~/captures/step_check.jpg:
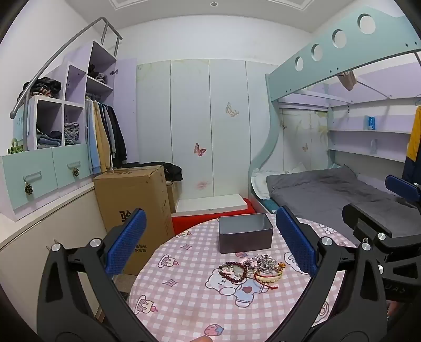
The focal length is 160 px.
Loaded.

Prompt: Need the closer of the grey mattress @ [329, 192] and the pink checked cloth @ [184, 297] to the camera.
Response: That's the pink checked cloth.

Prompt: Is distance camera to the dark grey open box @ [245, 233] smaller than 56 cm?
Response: yes

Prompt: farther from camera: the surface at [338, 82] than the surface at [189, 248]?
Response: yes

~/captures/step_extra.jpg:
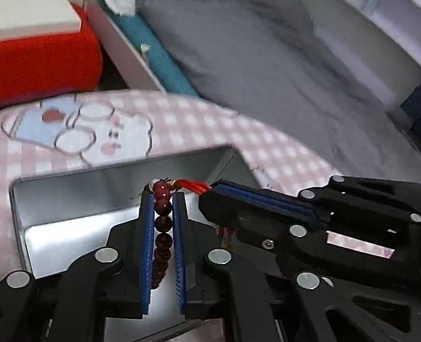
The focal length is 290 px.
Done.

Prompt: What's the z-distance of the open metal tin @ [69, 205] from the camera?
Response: Roughly 15.8 cm from the viewpoint.

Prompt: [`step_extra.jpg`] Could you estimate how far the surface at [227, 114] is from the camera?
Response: 32.6 cm from the camera.

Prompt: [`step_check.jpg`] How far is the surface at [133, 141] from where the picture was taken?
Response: Depth: 144.9 cm.

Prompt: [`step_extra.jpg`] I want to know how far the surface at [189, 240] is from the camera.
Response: Depth: 9.2 cm.

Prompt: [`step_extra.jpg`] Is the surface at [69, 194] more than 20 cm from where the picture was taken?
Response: no

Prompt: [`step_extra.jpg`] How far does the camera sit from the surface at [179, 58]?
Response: The camera is 81.7 cm from the surface at [179, 58].

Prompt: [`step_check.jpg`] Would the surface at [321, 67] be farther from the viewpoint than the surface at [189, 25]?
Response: no

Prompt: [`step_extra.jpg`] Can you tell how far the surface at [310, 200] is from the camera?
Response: The camera is 13.3 cm from the surface at [310, 200].

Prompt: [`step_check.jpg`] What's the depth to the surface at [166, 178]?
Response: The surface at [166, 178] sits about 131.2 cm away.

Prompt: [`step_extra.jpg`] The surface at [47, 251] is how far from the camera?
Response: Maybe 16.0 cm.

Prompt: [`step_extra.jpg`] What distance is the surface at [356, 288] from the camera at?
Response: Around 8.4 cm.

